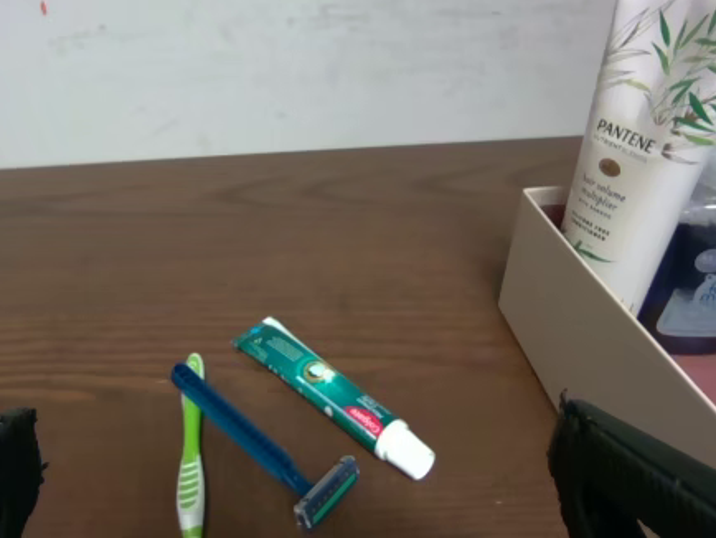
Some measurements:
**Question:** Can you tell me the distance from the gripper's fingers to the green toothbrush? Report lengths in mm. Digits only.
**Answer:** 183

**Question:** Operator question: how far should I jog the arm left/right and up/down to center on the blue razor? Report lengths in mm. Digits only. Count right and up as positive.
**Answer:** (+16, -141)

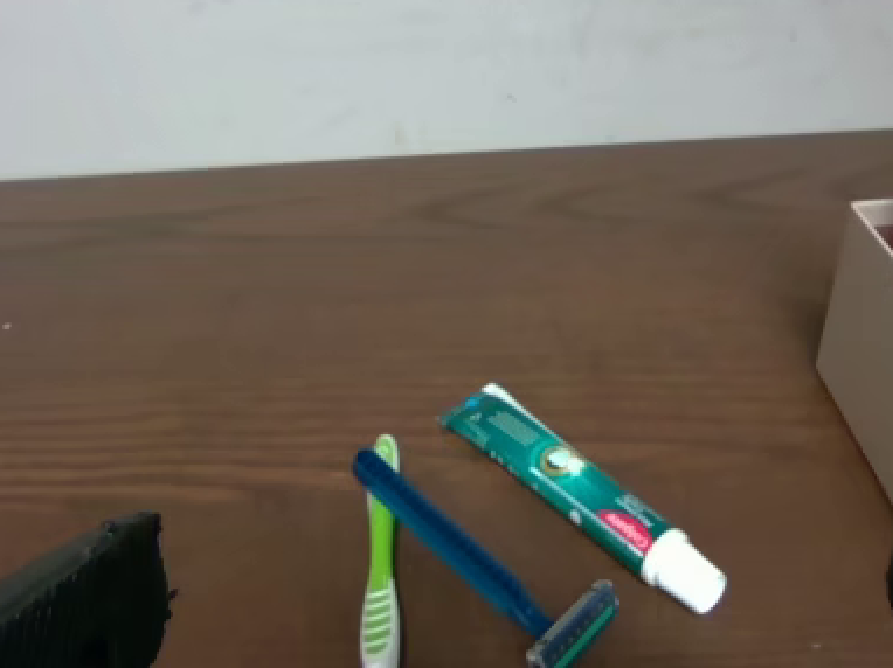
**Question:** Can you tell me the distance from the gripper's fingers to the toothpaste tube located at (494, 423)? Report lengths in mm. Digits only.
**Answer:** 234

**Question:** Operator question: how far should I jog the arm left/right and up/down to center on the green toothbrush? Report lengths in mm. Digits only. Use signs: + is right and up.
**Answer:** (-44, -137)

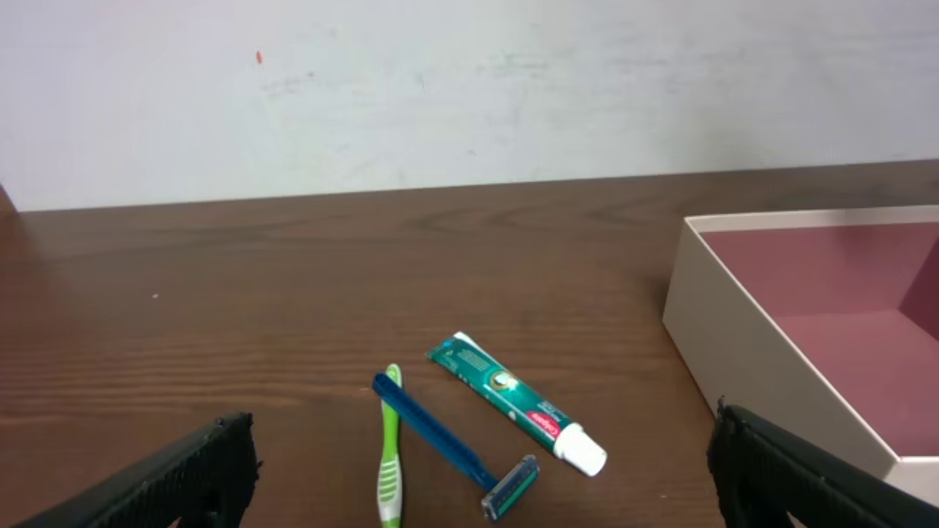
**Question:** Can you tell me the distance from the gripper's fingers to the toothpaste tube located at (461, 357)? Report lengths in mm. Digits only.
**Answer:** 236

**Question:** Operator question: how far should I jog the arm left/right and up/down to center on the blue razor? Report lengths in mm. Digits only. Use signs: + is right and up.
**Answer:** (+17, -142)

